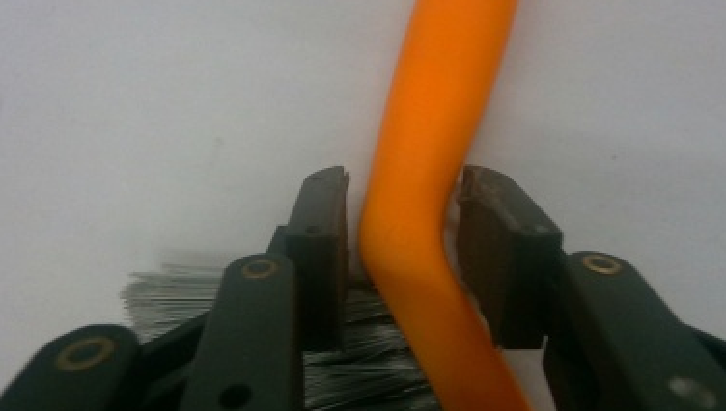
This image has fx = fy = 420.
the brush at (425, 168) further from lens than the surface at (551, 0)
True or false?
false
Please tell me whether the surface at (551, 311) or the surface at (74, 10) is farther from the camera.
the surface at (74, 10)
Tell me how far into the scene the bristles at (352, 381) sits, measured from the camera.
roughly 91 mm
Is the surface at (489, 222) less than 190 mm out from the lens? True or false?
true
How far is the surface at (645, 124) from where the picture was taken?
roughly 107 mm
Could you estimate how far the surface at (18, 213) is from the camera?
roughly 121 mm
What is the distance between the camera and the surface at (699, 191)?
roughly 102 mm
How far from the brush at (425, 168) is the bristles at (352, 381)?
roughly 49 mm
